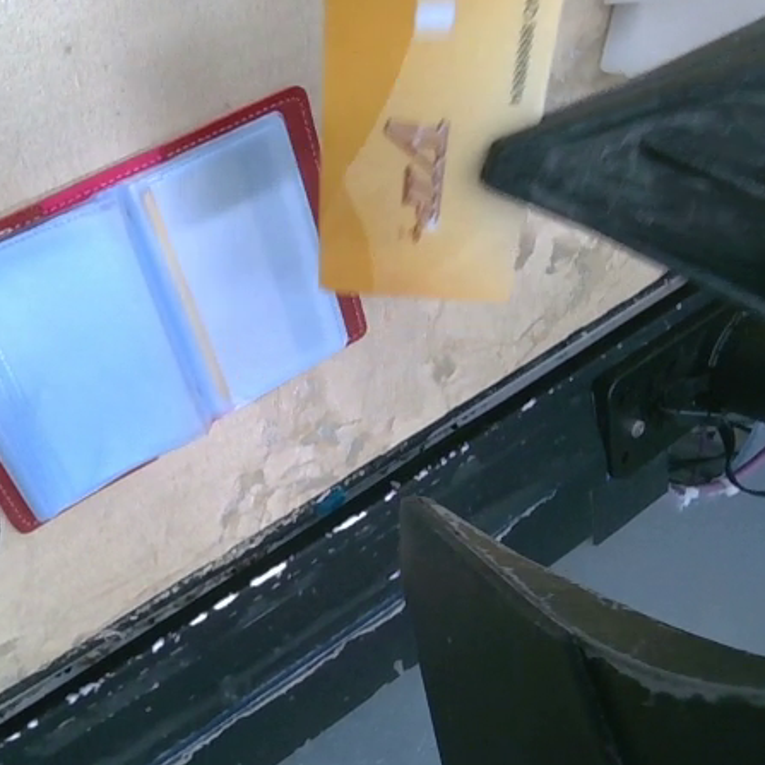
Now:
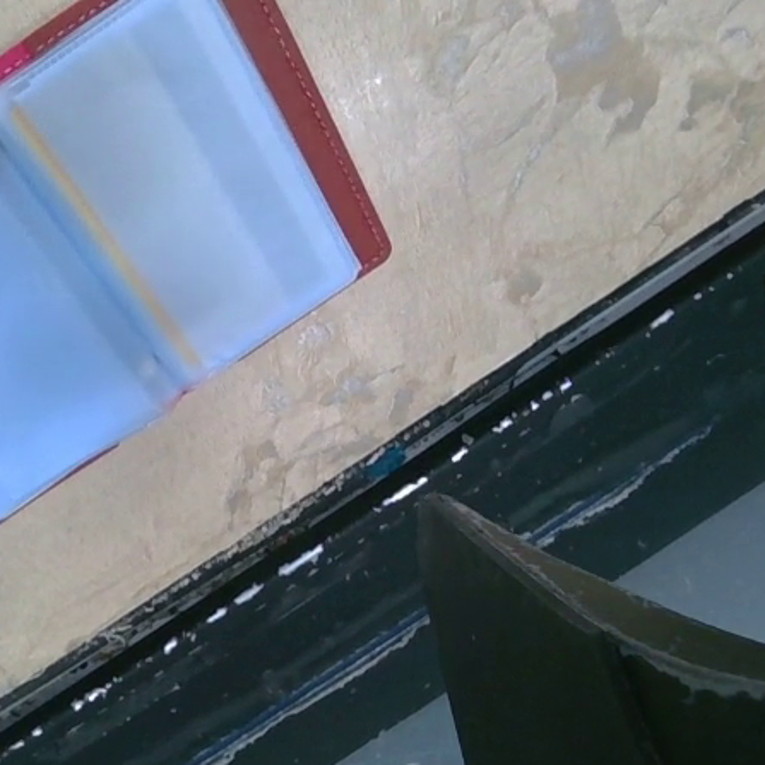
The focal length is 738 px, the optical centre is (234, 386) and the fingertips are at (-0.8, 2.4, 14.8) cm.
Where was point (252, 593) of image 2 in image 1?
[228, 600]
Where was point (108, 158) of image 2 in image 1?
[201, 238]
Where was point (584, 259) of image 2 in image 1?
[483, 354]
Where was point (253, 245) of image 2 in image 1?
[284, 313]
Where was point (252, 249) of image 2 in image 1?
[282, 316]
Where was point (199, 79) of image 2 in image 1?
[270, 193]
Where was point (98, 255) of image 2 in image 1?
[179, 310]
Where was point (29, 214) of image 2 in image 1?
[139, 270]
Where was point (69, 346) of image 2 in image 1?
[145, 373]
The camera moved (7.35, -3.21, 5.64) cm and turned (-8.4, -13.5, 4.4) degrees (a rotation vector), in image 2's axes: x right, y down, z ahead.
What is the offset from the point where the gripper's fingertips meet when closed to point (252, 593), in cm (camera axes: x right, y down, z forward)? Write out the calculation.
Same point in image 1: (228, 600)
Lens distortion: small
With the camera's turn undone = (228, 600) rotated by (8.4, 13.5, -4.4) degrees = (415, 484)
Shift in x = 415 - 252 = 163 px
Pixels from centre = 415 - 234 = 181 px
Depth = (focal length * move right - pixels from centre * move ahead) / shift = (738 * 7.35 - 181 * 5.64) / 163 = (5424.3 - 1020.84) / 163 = 4403.46 / 163 = 27.0 cm
Right of the camera = (x - centre x) * depth / focal length = (252 - 234) * 27.0 / 738 = 0.7 cm
Down from the camera = (y - centre y) * depth / focal length = (593 - 386) * 27.0 / 738 = 7.6 cm
Offset = (right, down, depth) - fingertips = (0.7, 7.6, 27.0) - (-0.8, 2.4, 14.8) = (1.5, 5.2, 12.2) cm
Between the fingers? no
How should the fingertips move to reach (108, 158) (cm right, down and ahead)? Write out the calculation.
Same point in image 1: (201, 238)
Lens distortion: small
With the camera's turn undone = (201, 238) rotated by (8.4, 13.5, -4.4) degrees = (363, 114)
Shift in x = 363 - 108 = 255 px
Pixels from centre = 363 - 234 = 129 px
Depth = (focal length * move right - pixels from centre * move ahead) / shift = (738 * 7.35 - 129 * 5.64) / 255 = (5424.3 - 727.56) / 255 = 4696.74 / 255 = 18.4 cm
Right of the camera = (x - centre x) * depth / focal length = (108 - 234) * 18.4 / 738 = -3.1 cm
Down from the camera = (y - centre y) * depth / focal length = (158 - 386) * 18.4 / 738 = -5.7 cm
Offset = (right, down, depth) - fingertips = (-3.1, -5.7, 18.4) - (-0.8, 2.4, 14.8) = (-2.3, -8.1, 3.6) cm
Between the fingers? no
